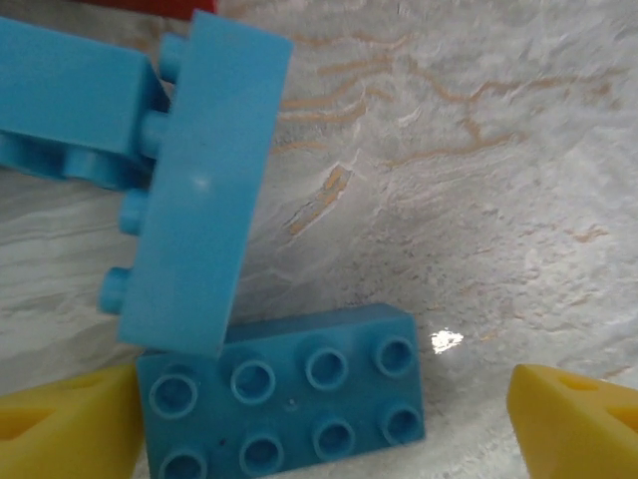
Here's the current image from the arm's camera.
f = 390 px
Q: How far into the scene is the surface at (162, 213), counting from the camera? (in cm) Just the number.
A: 7.1
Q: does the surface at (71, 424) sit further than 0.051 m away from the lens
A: Yes.
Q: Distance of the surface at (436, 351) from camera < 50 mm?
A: No.
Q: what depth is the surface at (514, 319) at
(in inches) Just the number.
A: 4.8
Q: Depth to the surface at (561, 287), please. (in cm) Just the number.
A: 12.5
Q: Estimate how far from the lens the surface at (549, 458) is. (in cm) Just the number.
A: 7.6
